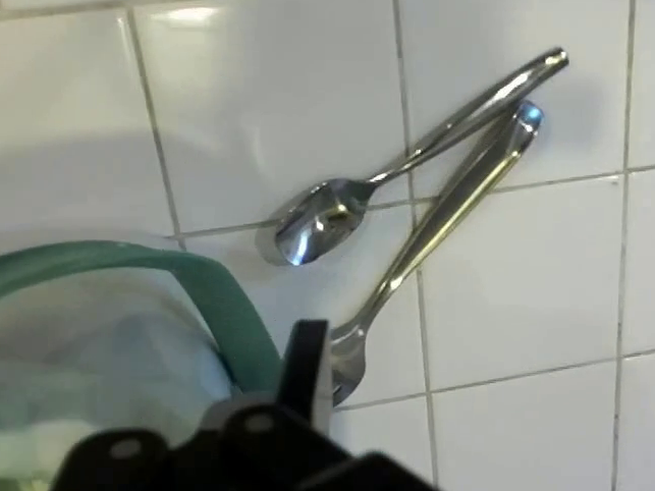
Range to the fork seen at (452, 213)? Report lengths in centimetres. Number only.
36.6

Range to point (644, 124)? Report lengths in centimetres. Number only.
36.0

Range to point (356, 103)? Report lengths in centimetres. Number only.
34.3

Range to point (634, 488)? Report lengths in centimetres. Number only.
45.3

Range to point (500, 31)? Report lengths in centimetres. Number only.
33.6

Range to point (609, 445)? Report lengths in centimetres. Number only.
43.7

